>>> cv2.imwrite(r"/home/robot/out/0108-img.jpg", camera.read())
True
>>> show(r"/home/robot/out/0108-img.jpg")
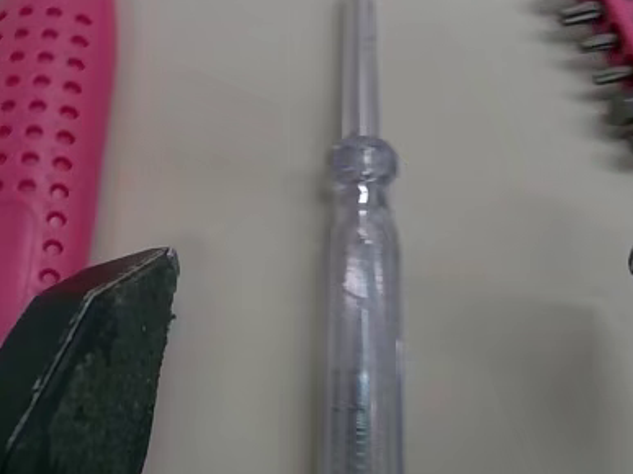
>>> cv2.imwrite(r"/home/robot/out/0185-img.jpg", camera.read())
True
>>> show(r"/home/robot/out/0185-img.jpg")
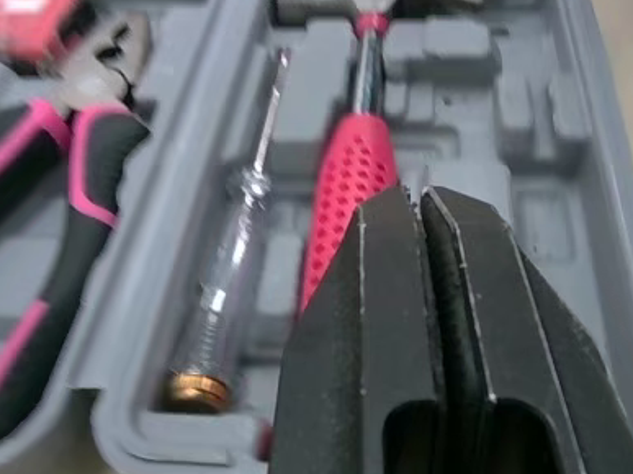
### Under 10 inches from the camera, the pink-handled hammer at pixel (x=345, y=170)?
yes

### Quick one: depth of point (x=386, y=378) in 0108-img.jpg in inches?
around 4.0 inches

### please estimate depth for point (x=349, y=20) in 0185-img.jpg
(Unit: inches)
around 9.1 inches

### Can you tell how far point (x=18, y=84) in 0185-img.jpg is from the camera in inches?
around 8.7 inches

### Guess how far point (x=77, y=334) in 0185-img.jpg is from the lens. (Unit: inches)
around 5.8 inches

